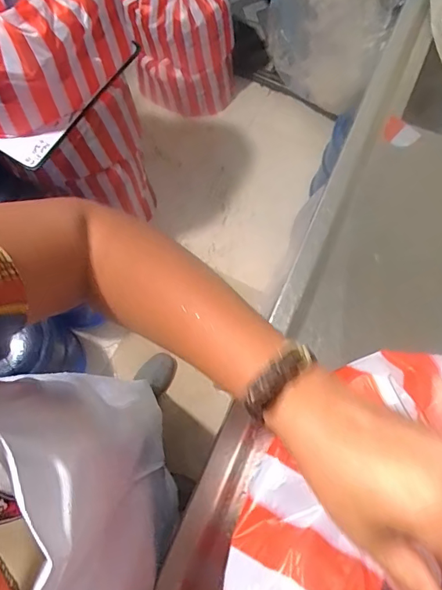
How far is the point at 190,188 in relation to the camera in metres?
1.583

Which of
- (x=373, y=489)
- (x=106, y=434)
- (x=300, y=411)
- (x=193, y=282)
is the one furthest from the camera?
(x=106, y=434)

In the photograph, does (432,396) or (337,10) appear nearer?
(432,396)

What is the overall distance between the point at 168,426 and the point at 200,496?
2.949 feet

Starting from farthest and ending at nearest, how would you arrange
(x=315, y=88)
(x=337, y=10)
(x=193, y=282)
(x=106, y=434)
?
(x=315, y=88) → (x=337, y=10) → (x=106, y=434) → (x=193, y=282)

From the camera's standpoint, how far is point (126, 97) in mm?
1018

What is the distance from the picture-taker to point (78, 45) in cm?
85.5

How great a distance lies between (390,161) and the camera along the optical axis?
646mm

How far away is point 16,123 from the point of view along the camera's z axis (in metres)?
0.882

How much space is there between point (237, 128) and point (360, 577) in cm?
160.1

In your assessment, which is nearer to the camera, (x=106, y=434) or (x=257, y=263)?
(x=106, y=434)

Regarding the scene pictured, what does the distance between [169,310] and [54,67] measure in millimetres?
723

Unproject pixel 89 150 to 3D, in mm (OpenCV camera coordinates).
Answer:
(-305, -337, 1020)

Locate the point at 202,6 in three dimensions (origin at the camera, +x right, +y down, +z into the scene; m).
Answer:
(-0.056, -0.883, 1.332)

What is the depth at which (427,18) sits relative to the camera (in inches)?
28.44

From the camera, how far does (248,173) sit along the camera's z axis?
167.0 centimetres

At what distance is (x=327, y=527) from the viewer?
0.293 meters

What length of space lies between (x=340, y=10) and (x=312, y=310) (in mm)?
1149

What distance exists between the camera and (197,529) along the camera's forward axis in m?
0.477

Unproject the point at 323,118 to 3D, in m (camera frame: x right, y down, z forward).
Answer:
(0.379, -0.656, 1.673)

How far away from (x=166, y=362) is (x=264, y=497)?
1.096 metres

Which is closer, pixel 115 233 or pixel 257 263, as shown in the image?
pixel 115 233

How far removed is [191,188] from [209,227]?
0.185 meters
